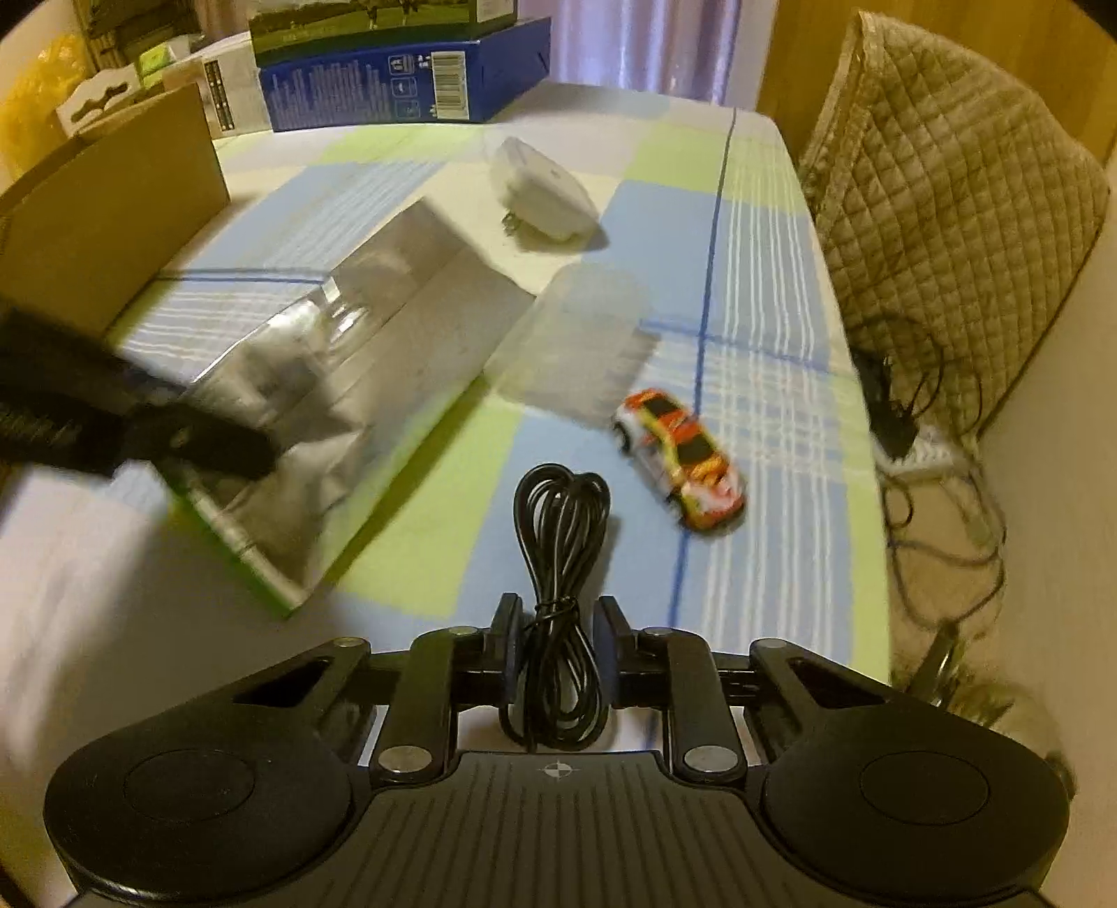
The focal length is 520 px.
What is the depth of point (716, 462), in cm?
19.4
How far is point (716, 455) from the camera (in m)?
0.20
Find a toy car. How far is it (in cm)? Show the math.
Location: (681, 462)
Edges: (650, 482), (712, 435)
Apparent span = sqrt((712 - 650)^2 + (482 - 435)^2) = 78 px
Physical span: about 3.1 cm
Distance = focal length * physical span / apparent span = 520 * 3.1 / 78 = 20.7 cm
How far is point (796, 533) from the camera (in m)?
0.20
